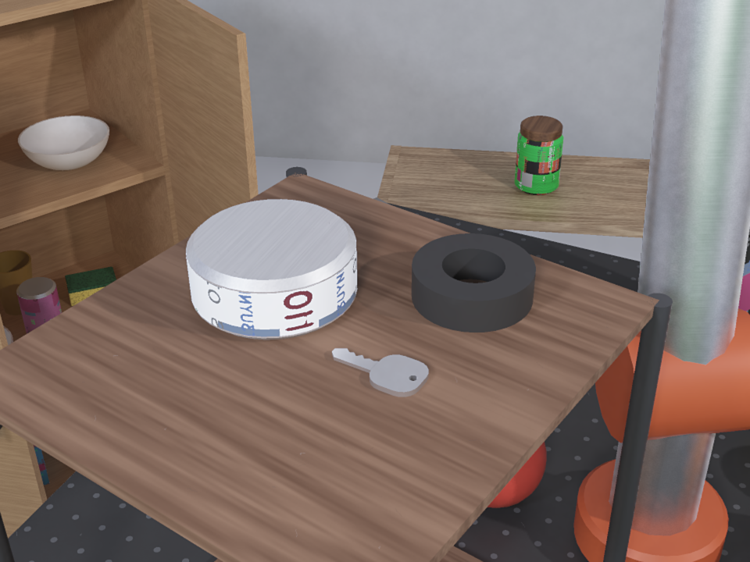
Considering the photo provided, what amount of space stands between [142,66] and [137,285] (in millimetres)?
1233

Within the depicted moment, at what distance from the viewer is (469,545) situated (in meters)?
0.750

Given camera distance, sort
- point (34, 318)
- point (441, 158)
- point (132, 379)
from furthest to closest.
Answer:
point (34, 318)
point (441, 158)
point (132, 379)

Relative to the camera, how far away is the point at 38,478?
1637 mm

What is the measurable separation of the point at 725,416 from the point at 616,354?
0.171 meters

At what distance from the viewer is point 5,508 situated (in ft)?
5.524

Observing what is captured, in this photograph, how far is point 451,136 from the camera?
10.129 ft

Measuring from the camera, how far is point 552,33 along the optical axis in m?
2.877

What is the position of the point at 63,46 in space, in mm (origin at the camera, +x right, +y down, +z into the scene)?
(-556, -420, 1892)

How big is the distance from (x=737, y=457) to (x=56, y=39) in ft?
4.814

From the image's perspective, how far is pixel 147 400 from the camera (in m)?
0.478

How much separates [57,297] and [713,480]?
1.322 meters

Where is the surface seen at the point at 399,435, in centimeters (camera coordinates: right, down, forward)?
(1.1, 6.7, 45.8)

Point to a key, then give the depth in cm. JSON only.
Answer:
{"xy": [388, 371], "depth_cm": 48.9}

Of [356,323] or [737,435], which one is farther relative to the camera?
[737,435]

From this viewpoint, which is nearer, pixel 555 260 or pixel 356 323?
pixel 356 323

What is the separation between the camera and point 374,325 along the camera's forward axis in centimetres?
52.5

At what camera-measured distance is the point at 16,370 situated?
1.631 feet

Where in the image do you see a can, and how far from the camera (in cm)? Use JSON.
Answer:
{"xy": [272, 268], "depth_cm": 50.4}
